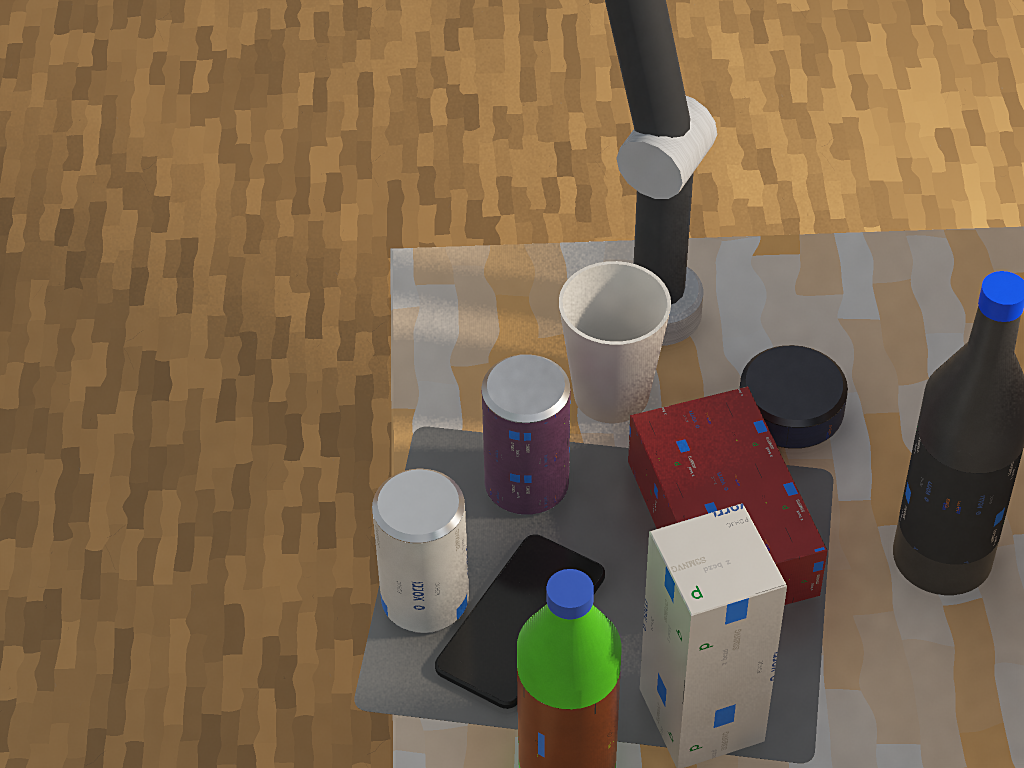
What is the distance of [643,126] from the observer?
169.3 cm

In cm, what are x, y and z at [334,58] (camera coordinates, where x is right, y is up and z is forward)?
(-24.6, 45.1, 312.2)

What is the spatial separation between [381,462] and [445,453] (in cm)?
88.6

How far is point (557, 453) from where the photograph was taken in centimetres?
169.7

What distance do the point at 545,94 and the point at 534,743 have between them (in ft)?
5.47

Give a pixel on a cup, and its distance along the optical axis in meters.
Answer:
(613,316), 1.801 meters

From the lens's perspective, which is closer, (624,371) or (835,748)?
(835,748)

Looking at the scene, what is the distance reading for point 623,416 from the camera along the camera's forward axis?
5.896ft

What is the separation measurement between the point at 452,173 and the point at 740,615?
1580 mm

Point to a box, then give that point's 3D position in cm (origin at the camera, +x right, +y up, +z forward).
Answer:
(723, 472), at (15.9, -6.7, 169.5)

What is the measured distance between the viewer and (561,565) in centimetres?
170.4

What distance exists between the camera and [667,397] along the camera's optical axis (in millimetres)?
1820

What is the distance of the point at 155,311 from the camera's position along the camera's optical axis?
2.82 meters

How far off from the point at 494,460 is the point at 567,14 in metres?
1.58

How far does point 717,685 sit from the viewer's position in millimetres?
1529

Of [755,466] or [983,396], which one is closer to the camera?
[983,396]

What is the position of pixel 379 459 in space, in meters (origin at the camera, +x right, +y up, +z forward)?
(-0.157, -0.089, 2.667)

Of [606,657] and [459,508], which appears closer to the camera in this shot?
[606,657]

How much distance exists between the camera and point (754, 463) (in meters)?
1.70
